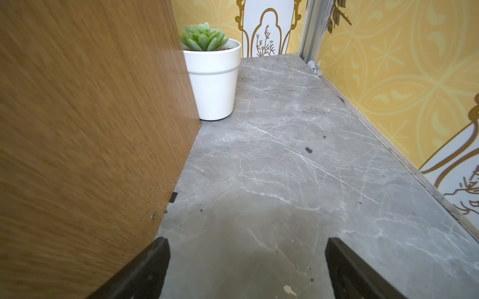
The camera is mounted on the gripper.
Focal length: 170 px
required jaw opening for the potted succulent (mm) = 65
